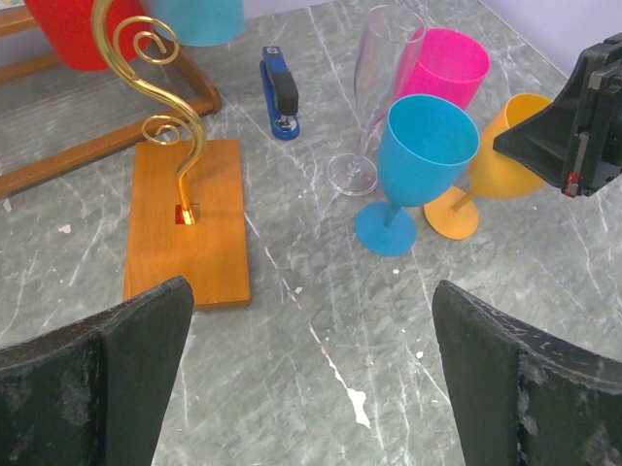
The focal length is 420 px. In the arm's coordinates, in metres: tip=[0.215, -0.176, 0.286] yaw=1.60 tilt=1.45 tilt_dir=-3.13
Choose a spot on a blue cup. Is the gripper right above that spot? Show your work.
Blue cup: at (433, 126)
Going straight down, the gripper lands at: (277, 413)
Offset right in the image ~ 0.126 m
Offset up in the image ~ 0.239 m
Image right, in the arm's axes = (cos(yaw), sin(yaw)) = (cos(1.60), sin(1.60)) = (-0.029, 1.000)
Image up, in the arm's axes = (-sin(yaw), cos(yaw)) = (-1.000, -0.029)
Move = offset right * image right + offset up * image up = 0.126 * (-0.029, 1.000) + 0.239 * (-1.000, -0.029) = (-0.243, 0.119) m
Target = tip + move = (0.215, -0.176) + (-0.243, 0.119) = (-0.028, -0.057) m
Distance to move = sqrt((-0.243)**2 + 0.119**2) = 0.271 m
Lined up (within 0.02 m)? 0.271 >= 0.02, so no
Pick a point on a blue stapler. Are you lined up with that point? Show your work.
Blue stapler: at (276, 77)
Going straight down, the gripper lands at: (277, 413)
Offset right in the image ~ -0.033 m
Offset up in the image ~ 0.387 m
Image right, in the arm's axes = (cos(yaw), sin(yaw)) = (cos(1.60), sin(1.60)) = (-0.029, 1.000)
Image up, in the arm's axes = (-sin(yaw), cos(yaw)) = (-1.000, -0.029)
Move = offset right * image right + offset up * image up = -0.033 * (-0.029, 1.000) + 0.387 * (-1.000, -0.029) = (-0.386, -0.044) m
Target = tip + move = (0.215, -0.176) + (-0.386, -0.044) = (-0.171, -0.220) m
Distance to move = sqrt((-0.386)**2 + (-0.044)**2) = 0.388 m
Lined up (within 0.02 m)? 0.388 >= 0.02, so no
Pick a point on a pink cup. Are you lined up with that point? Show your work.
Pink cup: at (439, 63)
Going straight down, the gripper lands at: (277, 413)
Offset right in the image ~ 0.149 m
Offset up in the image ~ 0.350 m
Image right, in the arm's axes = (cos(yaw), sin(yaw)) = (cos(1.60), sin(1.60)) = (-0.029, 1.000)
Image up, in the arm's axes = (-sin(yaw), cos(yaw)) = (-1.000, -0.029)
Move = offset right * image right + offset up * image up = 0.149 * (-0.029, 1.000) + 0.350 * (-1.000, -0.029) = (-0.354, 0.139) m
Target = tip + move = (0.215, -0.176) + (-0.354, 0.139) = (-0.139, -0.037) m
Distance to move = sqrt((-0.354)**2 + 0.139**2) = 0.380 m
Lined up (within 0.02 m)? 0.380 >= 0.02, so no
